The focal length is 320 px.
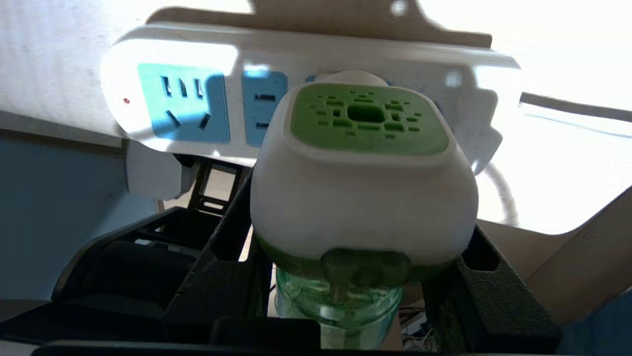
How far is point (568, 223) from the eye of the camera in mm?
210

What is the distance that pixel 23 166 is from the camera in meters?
1.12

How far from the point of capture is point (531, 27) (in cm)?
13.9

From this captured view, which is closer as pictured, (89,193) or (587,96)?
(587,96)

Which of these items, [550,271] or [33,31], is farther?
[550,271]

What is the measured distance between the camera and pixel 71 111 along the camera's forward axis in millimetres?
199

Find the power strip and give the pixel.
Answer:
(197, 98)

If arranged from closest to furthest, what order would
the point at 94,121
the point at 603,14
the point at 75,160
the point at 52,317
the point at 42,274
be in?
the point at 603,14
the point at 94,121
the point at 52,317
the point at 42,274
the point at 75,160

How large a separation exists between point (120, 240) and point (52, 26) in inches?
14.64

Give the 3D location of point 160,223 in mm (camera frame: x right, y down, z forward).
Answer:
(-316, 94, 645)

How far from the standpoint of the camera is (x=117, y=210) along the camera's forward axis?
1094 millimetres

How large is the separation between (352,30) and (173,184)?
37.98 inches

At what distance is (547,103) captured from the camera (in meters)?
0.16

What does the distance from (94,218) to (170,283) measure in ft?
2.69

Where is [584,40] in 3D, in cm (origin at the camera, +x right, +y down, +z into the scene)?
(11.7, -5.9, 13.9)

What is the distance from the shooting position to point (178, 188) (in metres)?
1.01

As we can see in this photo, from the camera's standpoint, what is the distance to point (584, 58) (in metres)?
0.14

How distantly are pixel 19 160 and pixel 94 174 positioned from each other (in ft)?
0.84
